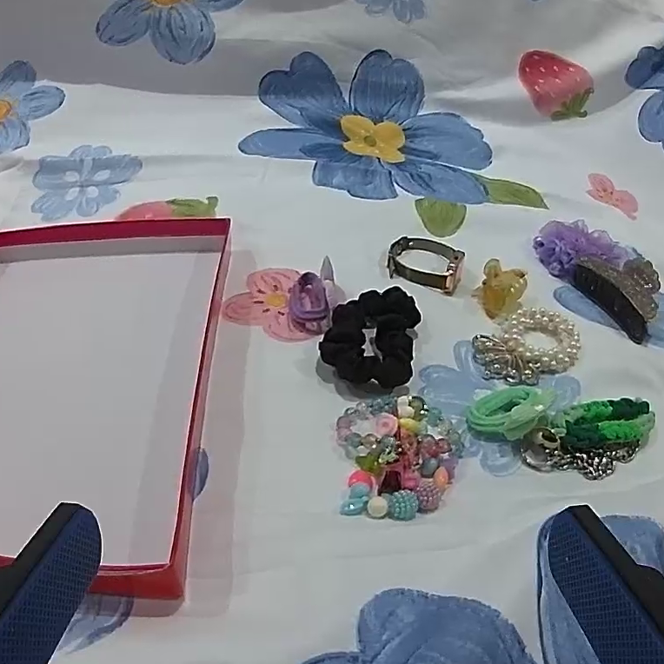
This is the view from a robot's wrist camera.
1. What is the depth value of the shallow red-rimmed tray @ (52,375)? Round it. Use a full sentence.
The shallow red-rimmed tray @ (52,375) lies at roughly 30 cm from the camera.
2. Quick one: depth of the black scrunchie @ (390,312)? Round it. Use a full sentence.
From where the picture was taken, the black scrunchie @ (390,312) is about 33 cm away.
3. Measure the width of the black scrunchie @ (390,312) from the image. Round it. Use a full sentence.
In reality, the black scrunchie @ (390,312) is 5 cm wide.
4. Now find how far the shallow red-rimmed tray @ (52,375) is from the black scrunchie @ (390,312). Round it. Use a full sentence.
Measured in 3D, the distance from the black scrunchie @ (390,312) to the shallow red-rimmed tray @ (52,375) is 21 cm.
